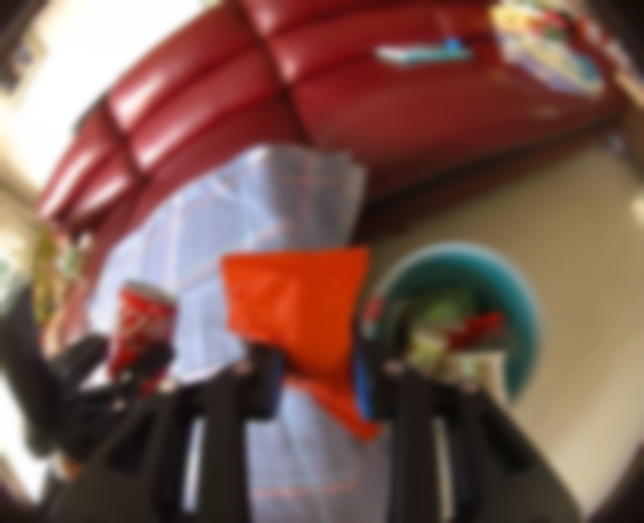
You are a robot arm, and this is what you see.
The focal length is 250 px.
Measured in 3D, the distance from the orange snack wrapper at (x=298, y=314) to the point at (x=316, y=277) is 16 mm.
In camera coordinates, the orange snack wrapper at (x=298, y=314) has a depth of 95 mm.
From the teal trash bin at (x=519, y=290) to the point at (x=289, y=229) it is 317 mm.
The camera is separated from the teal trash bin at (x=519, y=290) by 234 mm.
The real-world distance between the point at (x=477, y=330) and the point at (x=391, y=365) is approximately 279 mm.
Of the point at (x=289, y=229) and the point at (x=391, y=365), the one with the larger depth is the point at (x=289, y=229).
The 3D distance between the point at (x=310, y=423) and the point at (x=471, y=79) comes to 806 mm.
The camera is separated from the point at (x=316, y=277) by 99 mm.
